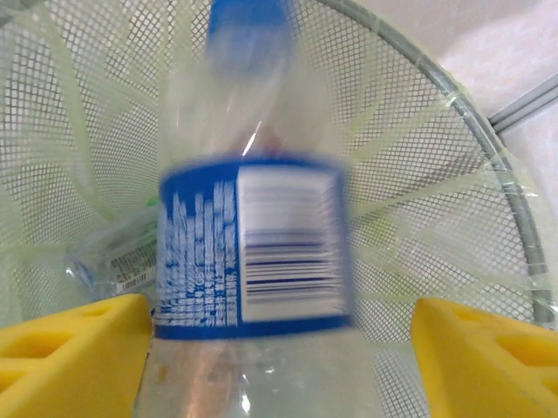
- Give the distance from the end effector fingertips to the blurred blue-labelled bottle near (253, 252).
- 0.7 inches
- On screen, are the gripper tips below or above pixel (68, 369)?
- above
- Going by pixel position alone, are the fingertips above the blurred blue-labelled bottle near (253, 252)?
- no
